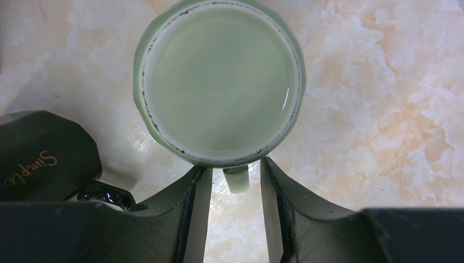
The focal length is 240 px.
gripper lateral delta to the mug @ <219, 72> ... Left: 6 mm.
